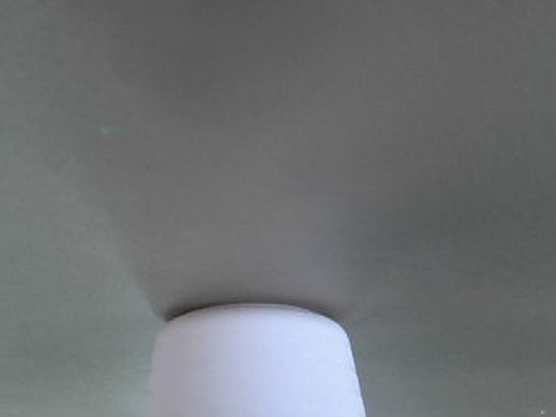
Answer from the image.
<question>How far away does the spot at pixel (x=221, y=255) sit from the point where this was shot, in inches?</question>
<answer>Roughly 7.0 inches.</answer>
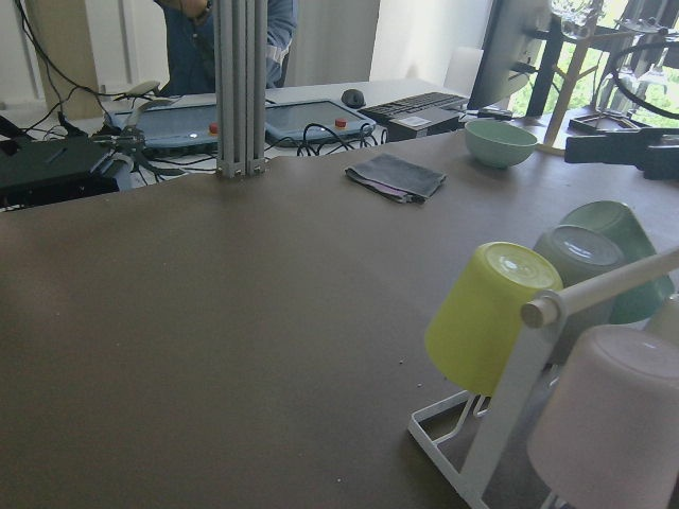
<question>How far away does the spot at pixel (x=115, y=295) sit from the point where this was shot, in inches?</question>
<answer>Roughly 18.6 inches.</answer>
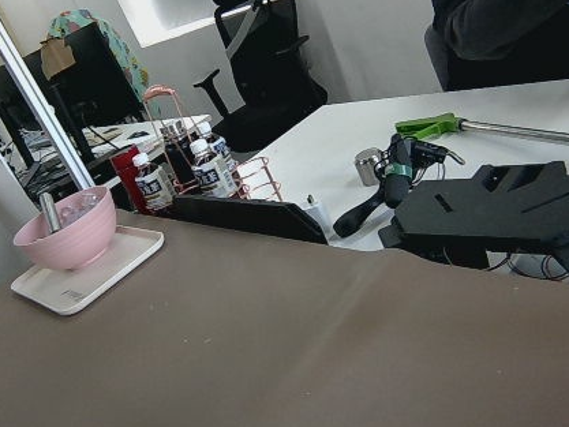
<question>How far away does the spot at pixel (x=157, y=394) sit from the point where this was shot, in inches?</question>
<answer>Roughly 27.8 inches.</answer>
